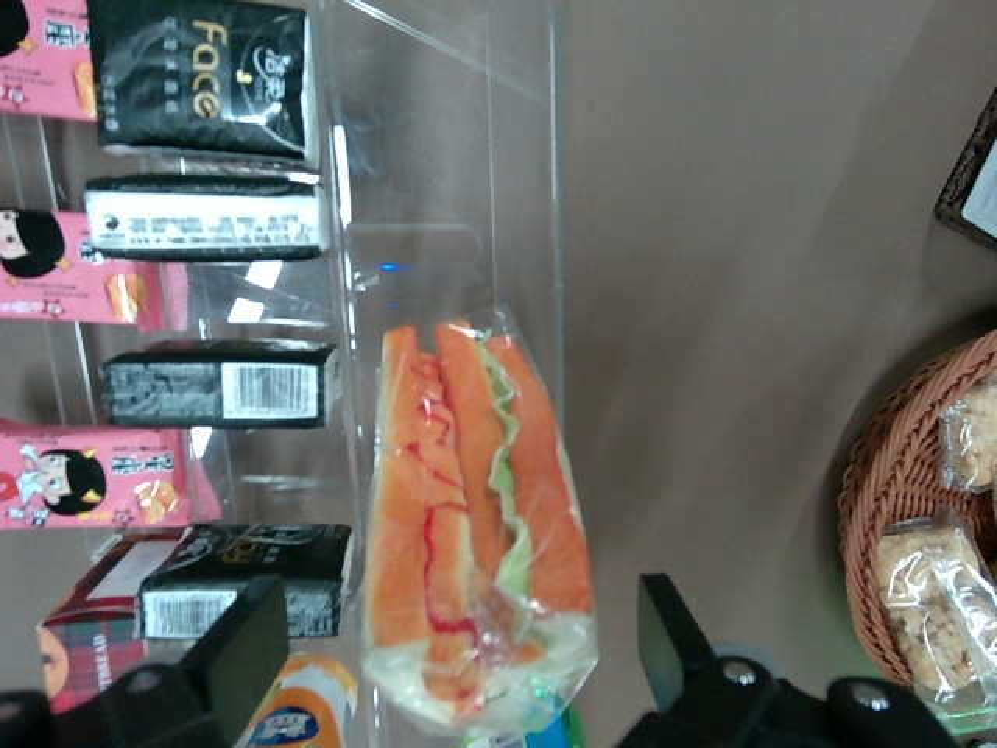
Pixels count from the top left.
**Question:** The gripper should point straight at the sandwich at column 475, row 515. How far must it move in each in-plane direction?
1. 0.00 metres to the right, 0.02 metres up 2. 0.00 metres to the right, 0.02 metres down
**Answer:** 1. 0.00 metres to the right, 0.02 metres up

